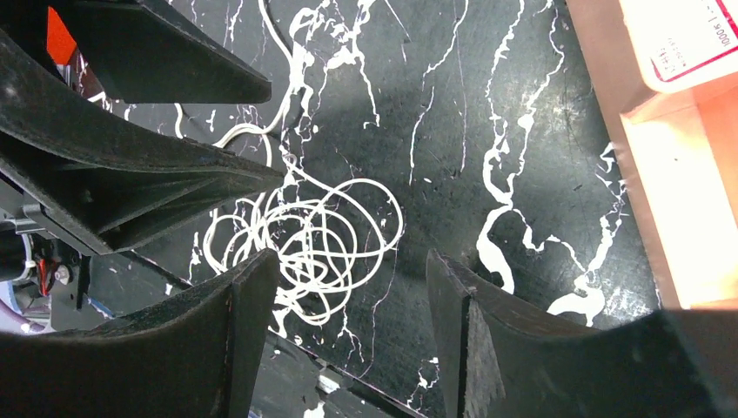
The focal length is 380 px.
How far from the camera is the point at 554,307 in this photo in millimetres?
187

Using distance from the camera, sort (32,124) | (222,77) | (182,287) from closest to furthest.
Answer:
(32,124)
(222,77)
(182,287)

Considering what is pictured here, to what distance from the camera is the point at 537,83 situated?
0.593ft

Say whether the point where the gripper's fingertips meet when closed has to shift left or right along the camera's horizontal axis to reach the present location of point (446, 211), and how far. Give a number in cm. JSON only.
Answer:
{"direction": "right", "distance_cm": 4.9}

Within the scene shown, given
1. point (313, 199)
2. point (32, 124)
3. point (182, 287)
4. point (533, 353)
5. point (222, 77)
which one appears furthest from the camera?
point (182, 287)

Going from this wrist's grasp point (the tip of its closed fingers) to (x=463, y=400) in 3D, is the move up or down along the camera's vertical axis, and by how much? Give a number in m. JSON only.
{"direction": "down", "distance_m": 0.031}

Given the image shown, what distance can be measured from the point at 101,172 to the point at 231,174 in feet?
0.152

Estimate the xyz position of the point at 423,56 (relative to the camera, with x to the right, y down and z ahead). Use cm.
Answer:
(2.9, -8.5, 20.4)

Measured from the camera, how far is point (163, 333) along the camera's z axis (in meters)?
0.068

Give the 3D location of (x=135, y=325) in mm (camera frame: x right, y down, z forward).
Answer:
(-46, 22, 73)

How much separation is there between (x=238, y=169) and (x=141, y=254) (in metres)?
0.232

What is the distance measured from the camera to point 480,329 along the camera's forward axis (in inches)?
3.23

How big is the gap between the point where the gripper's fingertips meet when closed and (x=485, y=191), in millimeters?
87

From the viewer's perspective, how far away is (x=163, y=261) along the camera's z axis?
1.035ft

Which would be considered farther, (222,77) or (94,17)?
(222,77)

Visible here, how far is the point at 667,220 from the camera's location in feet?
0.441

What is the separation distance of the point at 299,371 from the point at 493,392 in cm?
21.8

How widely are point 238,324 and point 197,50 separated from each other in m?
0.126

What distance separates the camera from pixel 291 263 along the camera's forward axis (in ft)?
0.839

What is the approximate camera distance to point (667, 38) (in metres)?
0.144

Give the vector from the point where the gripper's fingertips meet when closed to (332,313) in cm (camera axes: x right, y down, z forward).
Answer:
(-1.7, 4.8, 9.6)

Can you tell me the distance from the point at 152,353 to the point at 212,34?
266 millimetres

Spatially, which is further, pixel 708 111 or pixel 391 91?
pixel 391 91

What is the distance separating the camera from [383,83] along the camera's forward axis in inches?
8.47

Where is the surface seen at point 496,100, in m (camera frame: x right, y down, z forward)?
(0.064, -0.057, 0.190)

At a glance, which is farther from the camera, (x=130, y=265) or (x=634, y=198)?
(x=130, y=265)

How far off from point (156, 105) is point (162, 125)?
0.017 metres
